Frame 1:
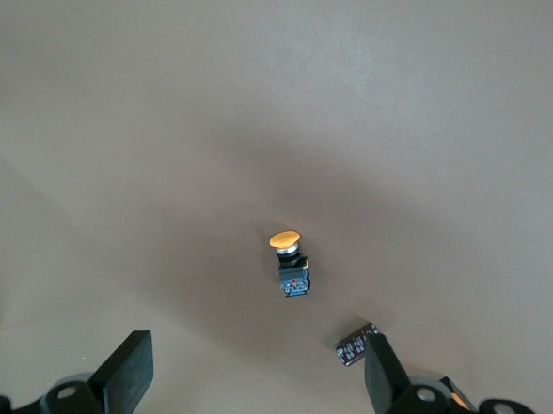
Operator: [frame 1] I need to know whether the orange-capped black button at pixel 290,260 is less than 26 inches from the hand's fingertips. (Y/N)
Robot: Y
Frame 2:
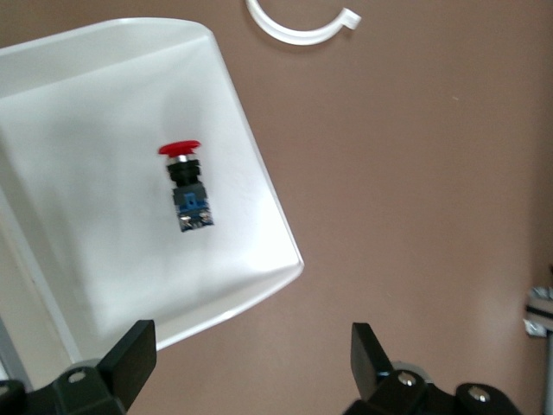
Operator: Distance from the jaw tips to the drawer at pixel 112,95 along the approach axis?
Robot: Estimated 6.8 inches.
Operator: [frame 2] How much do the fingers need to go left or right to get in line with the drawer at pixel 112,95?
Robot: Approximately 5.8 inches to the left.
